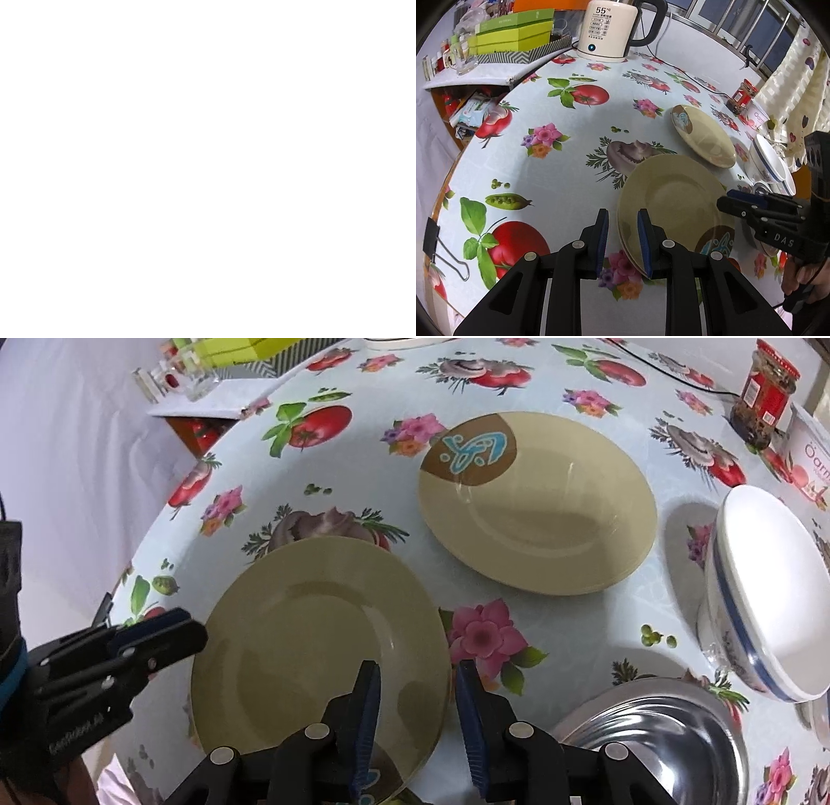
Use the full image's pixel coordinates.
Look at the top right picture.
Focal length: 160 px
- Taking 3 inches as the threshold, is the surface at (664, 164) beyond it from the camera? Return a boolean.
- True
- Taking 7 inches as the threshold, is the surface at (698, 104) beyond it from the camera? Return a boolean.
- True
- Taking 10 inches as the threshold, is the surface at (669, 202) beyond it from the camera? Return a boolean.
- False
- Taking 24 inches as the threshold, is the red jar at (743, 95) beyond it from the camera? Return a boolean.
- False
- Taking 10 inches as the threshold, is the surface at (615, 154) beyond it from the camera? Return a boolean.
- False
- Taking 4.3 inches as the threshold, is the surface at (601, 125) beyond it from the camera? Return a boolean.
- True
